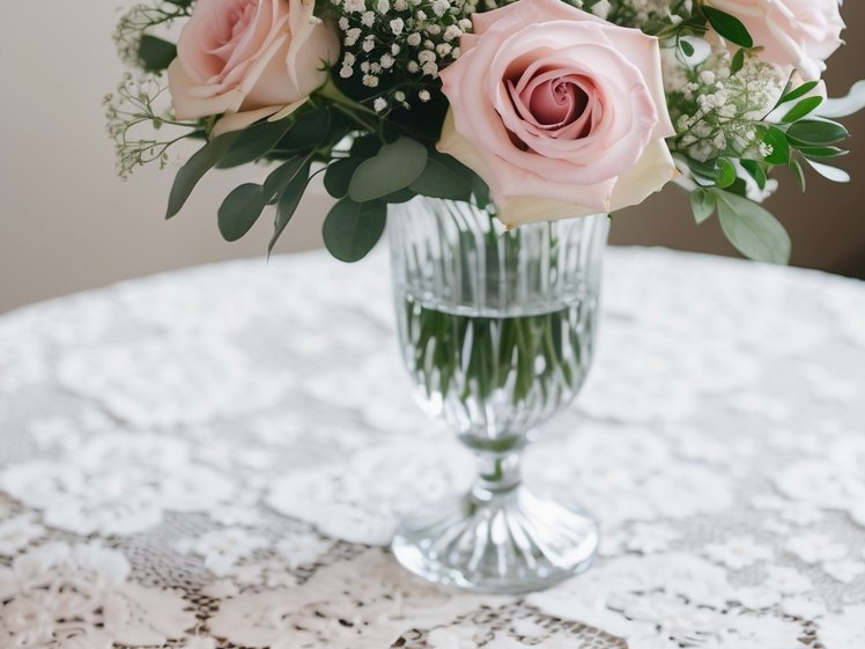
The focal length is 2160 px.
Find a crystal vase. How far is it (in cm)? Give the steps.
Pixel: (494, 380)
Edge pixels: (488, 211), (500, 591)
Span in the image = √((500 − 488)² + (591 − 211)²) = 380 px
Physical span ≈ 15.4 cm
Distance from the camera = focal length × physical span / span in the image = 2160 × 15.4 / 380 = 87.5 cm
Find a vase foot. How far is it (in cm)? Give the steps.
Pixel: (496, 541)
Edge pixels: (392, 545), (598, 540)
Span in the image = √((598 − 392)² + (545 − 540)²) = 206 px
Physical span ≈ 8.5 cm
Distance from the camera = focal length × physical span / span in the image = 2160 × 8.5 / 206 = 89.1 cm
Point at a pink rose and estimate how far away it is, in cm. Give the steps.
Pixel: (559, 110)
Edge pixels: (463, 45), (663, 183)
Span in the image = √((663 − 463)² + (183 − 45)²) = 243 px
Physical span ≈ 8.5 cm
Distance from the camera = focal length × physical span / span in the image = 2160 × 8.5 / 243 = 75.6 cm
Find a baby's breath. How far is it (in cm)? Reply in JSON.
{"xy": [398, 7], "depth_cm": 77.4}
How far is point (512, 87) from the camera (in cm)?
75.8
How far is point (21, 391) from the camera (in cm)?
101.7
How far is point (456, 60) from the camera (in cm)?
77.2
